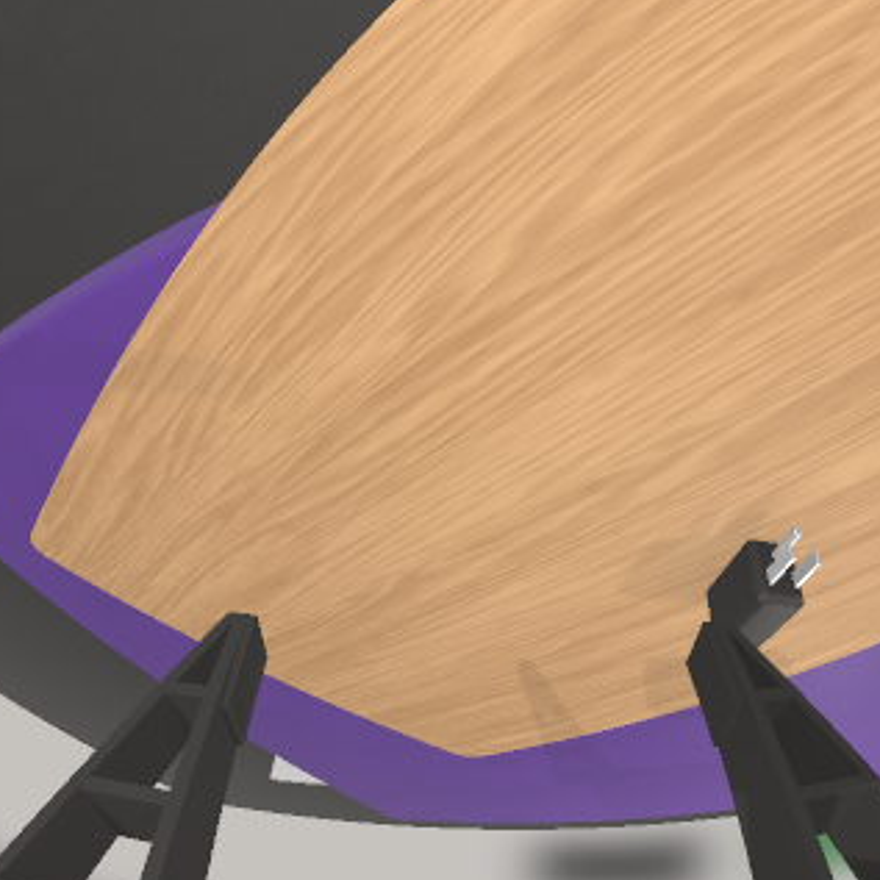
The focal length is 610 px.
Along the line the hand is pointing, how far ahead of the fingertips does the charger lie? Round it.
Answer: 8 cm.
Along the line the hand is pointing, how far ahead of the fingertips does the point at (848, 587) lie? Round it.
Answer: 10 cm.
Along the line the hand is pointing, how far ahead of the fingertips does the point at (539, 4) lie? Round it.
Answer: 6 cm.
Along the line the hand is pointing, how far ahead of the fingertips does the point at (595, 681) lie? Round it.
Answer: 14 cm.
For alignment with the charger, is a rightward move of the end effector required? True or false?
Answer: True.
